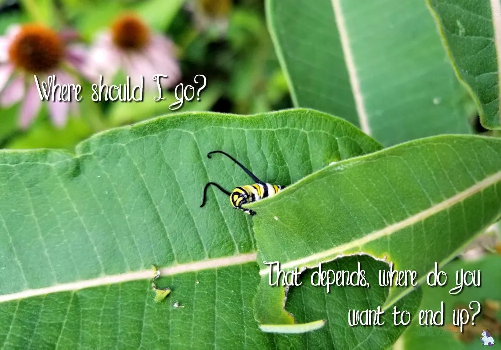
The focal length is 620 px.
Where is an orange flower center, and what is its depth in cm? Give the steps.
Location: (36, 49)
Edge pixels: (8, 49), (63, 49)
Apparent size = 63 - 8 = 55 px
Actual size: about 3.3 cm
Depth = focal length * actual size / apparent size = 620 * 3.3 / 55 = 37.2 cm
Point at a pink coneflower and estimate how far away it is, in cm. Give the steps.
Location: (133, 53)
Edge pixels: (92, 45), (179, 64)
Apparent size = sqrt((179 - 92)^2 + (64 - 45)^2) = 89 px
Actual size: about 5.8 cm
Depth = focal length * actual size / apparent size = 620 * 5.8 / 89 = 40.4 cm
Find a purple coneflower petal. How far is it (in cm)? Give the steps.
Location: (60, 106)
Edge pixels: (57, 126), (64, 72)
Apparent size = sqrt((64 - 57)^2 + (126 - 72)^2) = 54 px
Actual size: about 3.3 cm
Depth = focal length * actual size / apparent size = 620 * 3.3 / 54 = 37.9 cm
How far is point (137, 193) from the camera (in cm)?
23.4
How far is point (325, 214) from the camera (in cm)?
22.0
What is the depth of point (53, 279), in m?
0.228
